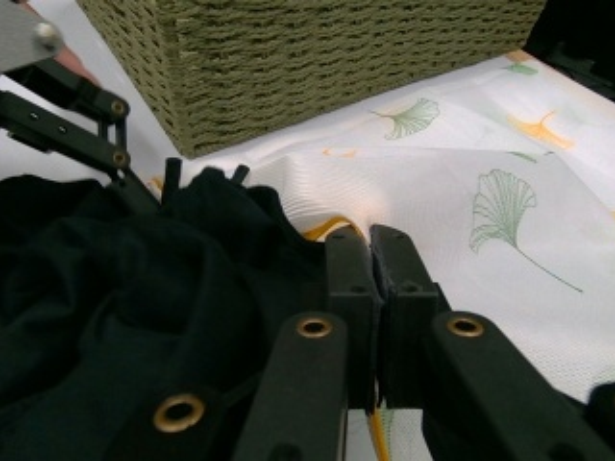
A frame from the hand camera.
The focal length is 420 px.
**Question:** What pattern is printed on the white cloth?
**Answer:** It has scattered fan-shaped leaves with thin stems, in green and yellow-orange.

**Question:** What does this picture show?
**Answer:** Black gripper jaws are working near a crumpled dark fabric item on a white printed cloth, with a woven basket behind and another jointed gripper at the left.

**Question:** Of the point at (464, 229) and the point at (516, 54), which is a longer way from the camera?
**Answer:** point at (516, 54)

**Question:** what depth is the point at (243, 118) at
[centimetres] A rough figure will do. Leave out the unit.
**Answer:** 29

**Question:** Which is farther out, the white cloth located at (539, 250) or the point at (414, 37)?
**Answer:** point at (414, 37)

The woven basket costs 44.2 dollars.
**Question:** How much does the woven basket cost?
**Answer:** 44.2 dollars

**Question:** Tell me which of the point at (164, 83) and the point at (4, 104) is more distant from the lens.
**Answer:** point at (164, 83)

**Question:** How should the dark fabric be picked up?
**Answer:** Pinch a raised fold of it gently and lift slowly, taking care not to grab the cloth underneath.

